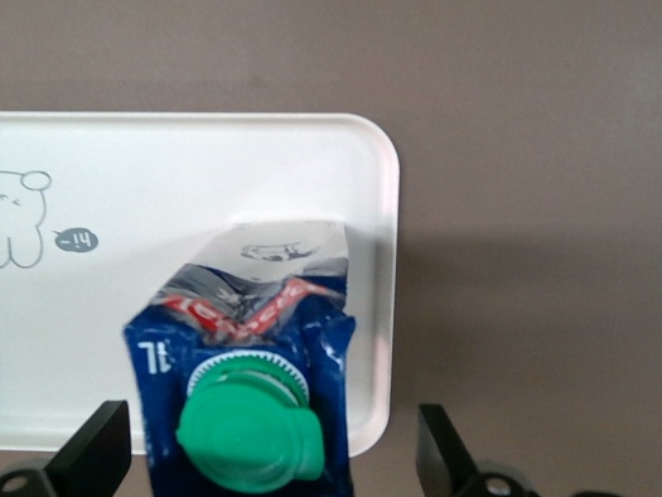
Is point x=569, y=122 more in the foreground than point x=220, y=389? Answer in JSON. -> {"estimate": false}
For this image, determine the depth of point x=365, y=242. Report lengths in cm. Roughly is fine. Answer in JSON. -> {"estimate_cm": 30}
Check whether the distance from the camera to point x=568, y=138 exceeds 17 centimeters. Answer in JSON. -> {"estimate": true}
